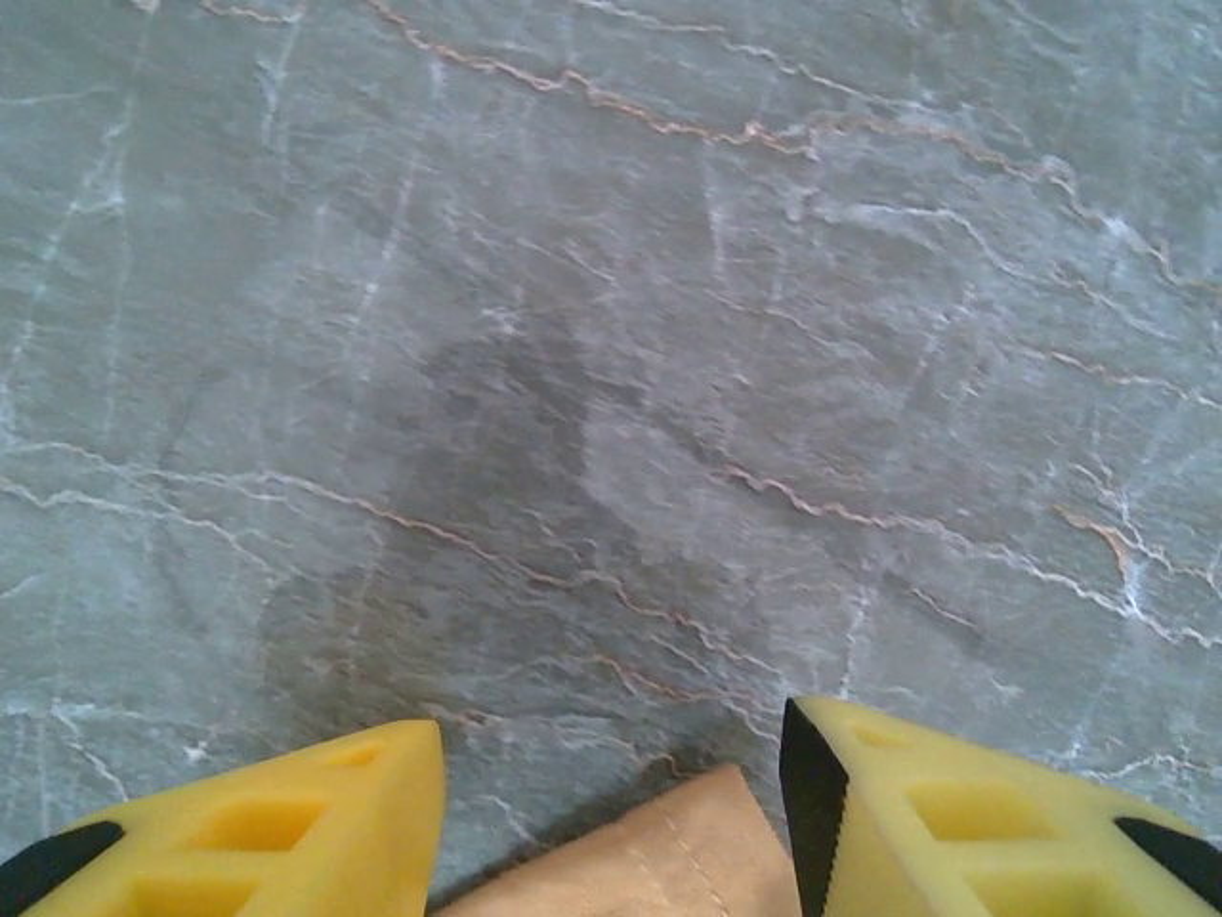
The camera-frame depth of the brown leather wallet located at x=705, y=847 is 10 centimetres.
